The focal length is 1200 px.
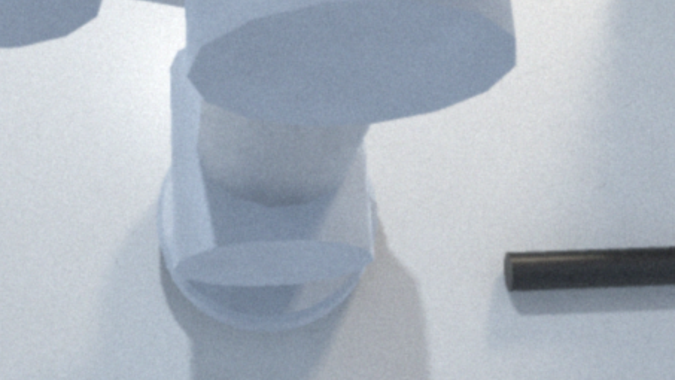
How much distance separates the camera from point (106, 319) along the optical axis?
742 mm

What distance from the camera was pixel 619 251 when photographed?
2.469ft

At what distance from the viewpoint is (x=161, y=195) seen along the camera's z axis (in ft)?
2.402

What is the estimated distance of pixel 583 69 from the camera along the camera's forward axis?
2.659 ft

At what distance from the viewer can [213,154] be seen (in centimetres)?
55.3

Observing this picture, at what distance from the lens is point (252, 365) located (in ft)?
2.427

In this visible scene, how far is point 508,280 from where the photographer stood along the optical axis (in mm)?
752
